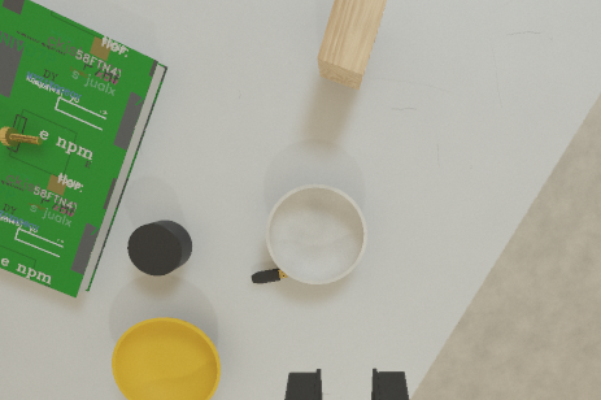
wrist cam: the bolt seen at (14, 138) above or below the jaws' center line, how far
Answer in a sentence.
In the tool frame, the up-or-down offset from the tool line to the bolt seen at (14, 138) is 0.5in up.

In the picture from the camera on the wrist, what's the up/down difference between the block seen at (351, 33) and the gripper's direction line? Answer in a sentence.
In the eye-in-hand camera, the up/down gap between the gripper's aim and the block seen at (351, 33) is 3.3in up.

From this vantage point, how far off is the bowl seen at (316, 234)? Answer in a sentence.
The bowl seen at (316, 234) appears at a camera distance of 13.4in.

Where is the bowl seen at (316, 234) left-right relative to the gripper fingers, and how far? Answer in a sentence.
To be in line with the bowl seen at (316, 234), the fingertips should slide 1.0in to the left.

